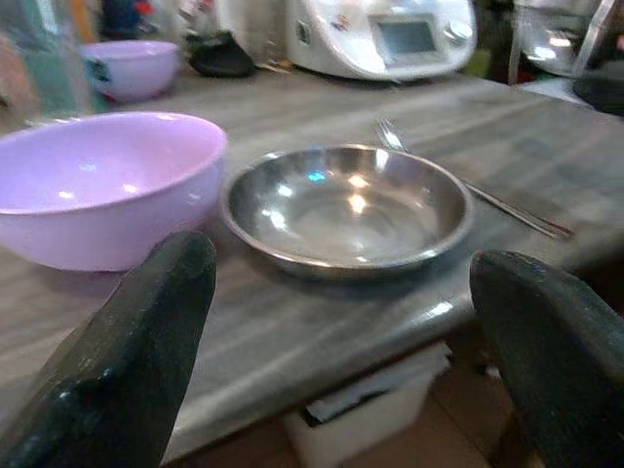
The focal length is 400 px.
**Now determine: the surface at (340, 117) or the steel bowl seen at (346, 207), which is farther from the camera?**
the surface at (340, 117)

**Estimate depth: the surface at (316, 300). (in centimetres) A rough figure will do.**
21 centimetres

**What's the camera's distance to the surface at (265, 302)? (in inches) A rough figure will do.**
8 inches

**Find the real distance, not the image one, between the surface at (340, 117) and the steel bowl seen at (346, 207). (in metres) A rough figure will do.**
0.22 metres

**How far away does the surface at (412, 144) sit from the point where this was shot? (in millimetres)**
396 millimetres

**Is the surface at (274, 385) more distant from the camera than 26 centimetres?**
no

